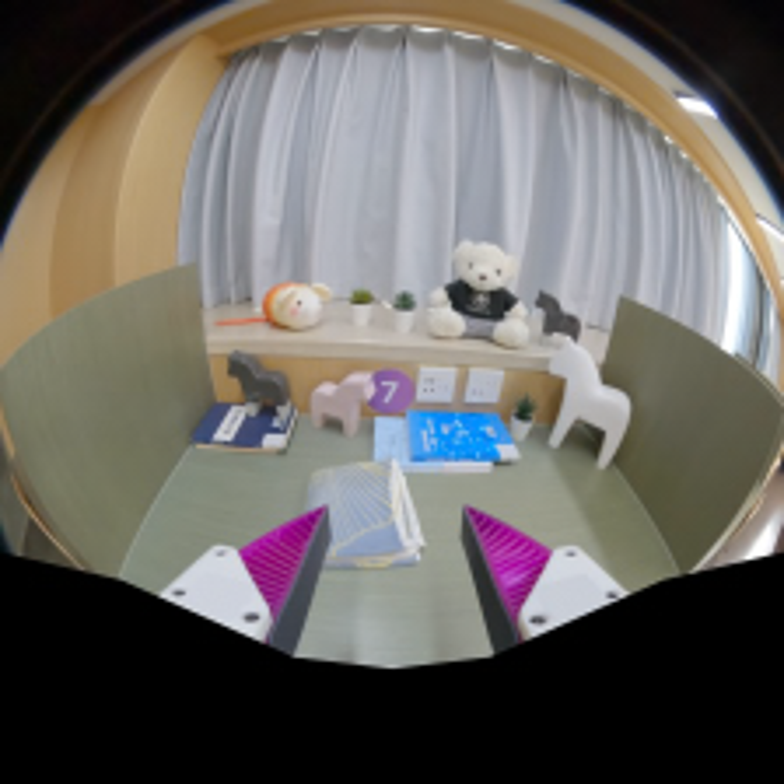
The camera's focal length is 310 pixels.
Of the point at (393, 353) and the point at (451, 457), the point at (451, 457) is lower.
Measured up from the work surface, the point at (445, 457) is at 2.3 centimeters.
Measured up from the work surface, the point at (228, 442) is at 2.8 centimeters.
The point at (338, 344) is 18.9 centimeters above the work surface.
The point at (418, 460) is 1.8 centimeters above the work surface.
